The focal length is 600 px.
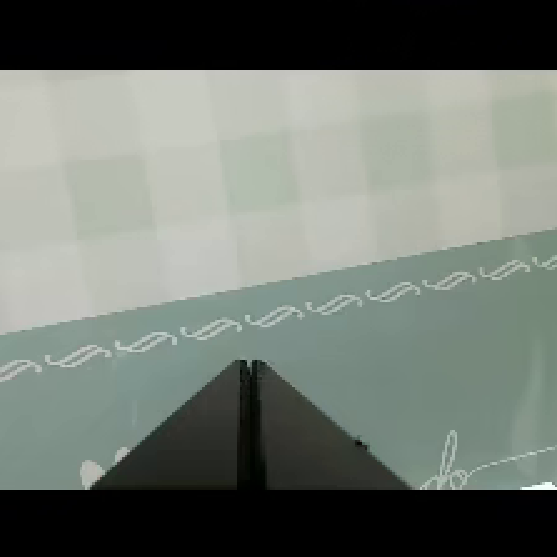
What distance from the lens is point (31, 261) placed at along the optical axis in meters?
0.295

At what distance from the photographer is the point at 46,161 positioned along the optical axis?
0.294 meters

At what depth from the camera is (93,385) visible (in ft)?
1.000

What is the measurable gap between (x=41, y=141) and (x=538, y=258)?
0.283 m

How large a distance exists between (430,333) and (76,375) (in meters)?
0.196

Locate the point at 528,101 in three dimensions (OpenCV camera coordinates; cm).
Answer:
(14.3, -10.2, 35.1)

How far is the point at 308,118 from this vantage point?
32.3cm

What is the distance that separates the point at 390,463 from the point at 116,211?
206mm

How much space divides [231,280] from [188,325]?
3.3cm

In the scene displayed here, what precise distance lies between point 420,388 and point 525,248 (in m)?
0.103

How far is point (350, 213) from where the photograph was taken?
1.087 feet

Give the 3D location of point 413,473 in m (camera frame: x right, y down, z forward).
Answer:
(0.078, 0.112, 0.346)

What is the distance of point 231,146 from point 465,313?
0.538 ft

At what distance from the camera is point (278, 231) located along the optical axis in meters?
0.323

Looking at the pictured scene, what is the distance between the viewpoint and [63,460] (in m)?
0.303

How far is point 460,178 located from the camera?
345 mm

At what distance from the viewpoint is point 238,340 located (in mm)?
320

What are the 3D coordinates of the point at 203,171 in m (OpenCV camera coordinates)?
(-0.039, -0.056, 0.312)
